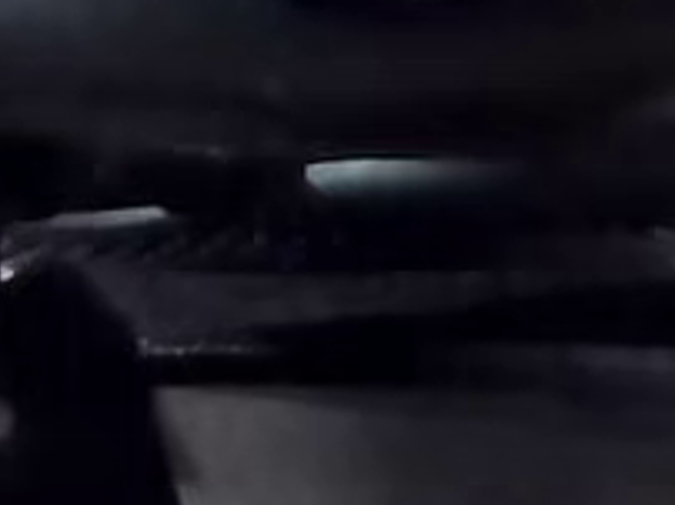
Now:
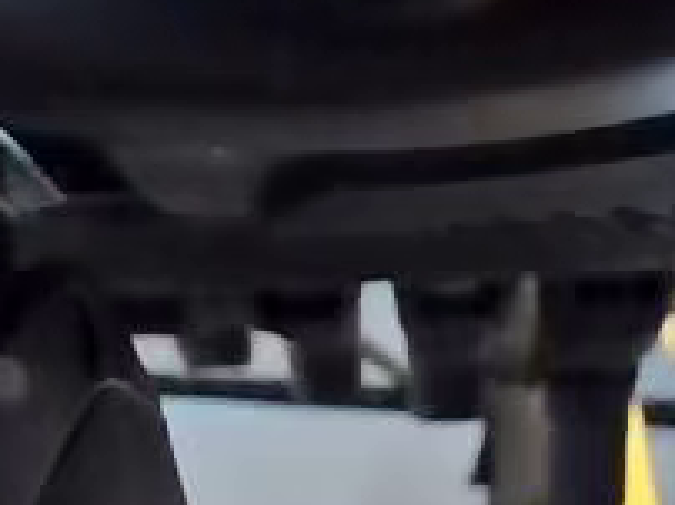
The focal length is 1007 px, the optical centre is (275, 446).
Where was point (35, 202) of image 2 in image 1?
on the gripper
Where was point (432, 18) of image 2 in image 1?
on the gripper
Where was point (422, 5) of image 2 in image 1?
on the gripper
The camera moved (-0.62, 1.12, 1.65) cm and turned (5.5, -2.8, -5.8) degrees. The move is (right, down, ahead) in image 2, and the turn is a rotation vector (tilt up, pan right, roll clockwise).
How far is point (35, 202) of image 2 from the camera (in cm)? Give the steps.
Same point in image 1: it moves with the camera, so can't triangulate
Estimated depth ≈ 6.9 cm
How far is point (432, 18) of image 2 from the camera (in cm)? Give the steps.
Same point in image 1: it moves with the camera, so can't triangulate
Estimated depth ≈ 5.2 cm
